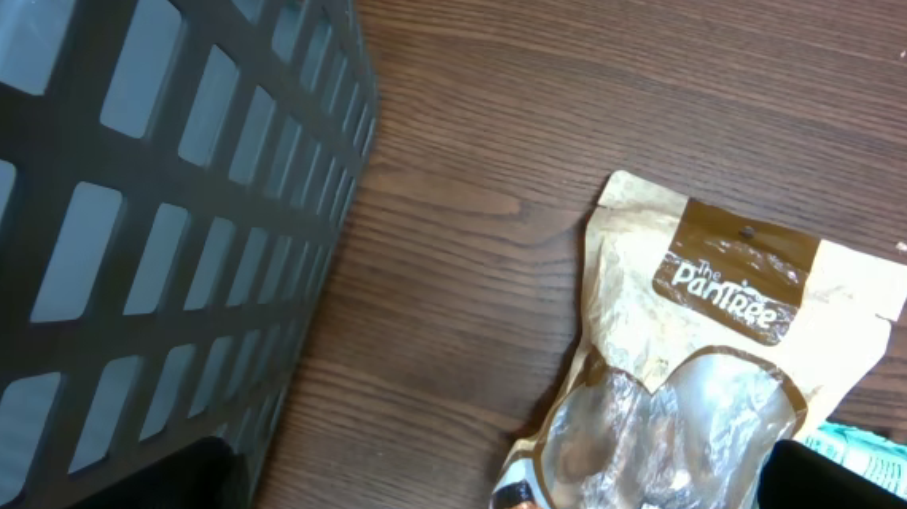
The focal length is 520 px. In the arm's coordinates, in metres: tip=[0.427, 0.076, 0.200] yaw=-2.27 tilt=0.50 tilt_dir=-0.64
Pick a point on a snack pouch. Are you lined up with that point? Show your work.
Snack pouch: at (885, 460)
Where the gripper would land: (494, 360)
Error right in the image: about 0.201 m
Error up in the image: about -0.045 m
Image right, in the arm's axes = (cos(yaw), sin(yaw)) = (cos(-2.27), sin(-2.27)) = (-0.644, -0.765)
Image up, in the arm's axes = (-sin(yaw), cos(yaw)) = (0.765, -0.644)
Move = error right * image right + error up * image up = 0.201 * (-0.644, -0.765) + (-0.045) * (0.765, -0.644) = (-0.164, -0.125) m
New position = tip + move = (0.427, 0.076) + (-0.164, -0.125) = (0.263, -0.049) m
Length of the move = sqrt((-0.164)^2 + (-0.125)^2) = 0.206 m
Lined up (within 0.02 m)? 0.206 >= 0.02, so no
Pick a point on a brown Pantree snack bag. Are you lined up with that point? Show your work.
Brown Pantree snack bag: at (740, 310)
Where the gripper would land: (494, 360)
Error right in the image: about 0.125 m
Error up in the image: about 0.030 m
Image right, in the arm's axes = (cos(yaw), sin(yaw)) = (cos(-2.27), sin(-2.27)) = (-0.644, -0.765)
Image up, in the arm's axes = (-sin(yaw), cos(yaw)) = (0.765, -0.644)
Move = error right * image right + error up * image up = 0.125 * (-0.644, -0.765) + 0.030 * (0.765, -0.644) = (-0.058, -0.115) m
New position = tip + move = (0.427, 0.076) + (-0.058, -0.115) = (0.369, -0.039) m
Length of the move = sqrt((-0.058)^2 + (-0.115)^2) = 0.129 m
Lined up (within 0.02 m)? 0.129 >= 0.02, so no
